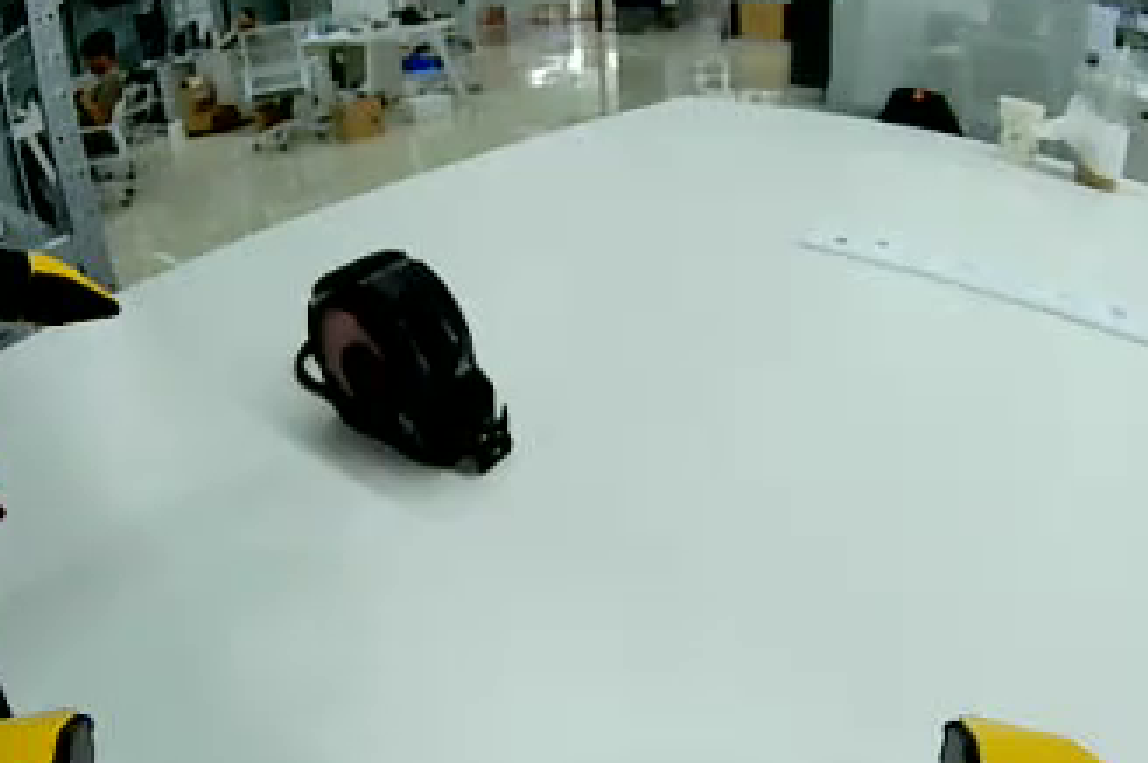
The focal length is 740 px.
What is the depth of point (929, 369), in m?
0.37
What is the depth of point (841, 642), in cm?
22.3
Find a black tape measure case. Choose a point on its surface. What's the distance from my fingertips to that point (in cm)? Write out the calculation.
Where the fingertips would meet: at (543, 705), depth ≈ 12.5 cm
Black tape measure case: at (383, 355), depth ≈ 32.1 cm
Ahead = object depth - fingertip depth = 32.1 - 12.5 = 19.6 cm
Right of the fingertips ≈ -6.5 cm
Down from the fingertips ≈ -6.7 cm
Straight-line distance = √(ahead² + right² + down²) = √(19.6² + (-6.5)² + (-6.7)²) = 21.7 cm
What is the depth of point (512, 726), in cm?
21.0
